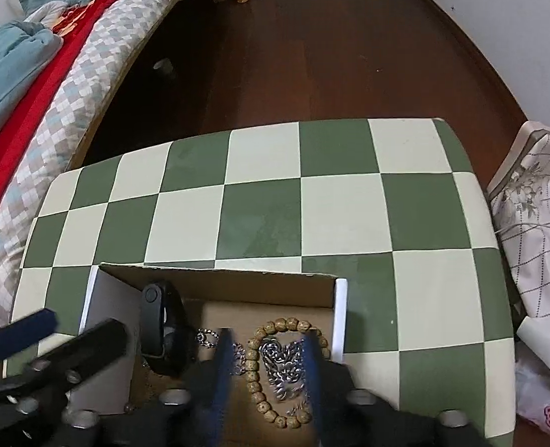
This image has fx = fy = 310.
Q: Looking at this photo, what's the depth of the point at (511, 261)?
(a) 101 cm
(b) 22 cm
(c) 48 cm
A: (c) 48 cm
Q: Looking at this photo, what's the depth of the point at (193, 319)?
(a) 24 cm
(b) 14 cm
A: (a) 24 cm
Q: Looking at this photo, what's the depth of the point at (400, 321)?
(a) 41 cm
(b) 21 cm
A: (b) 21 cm
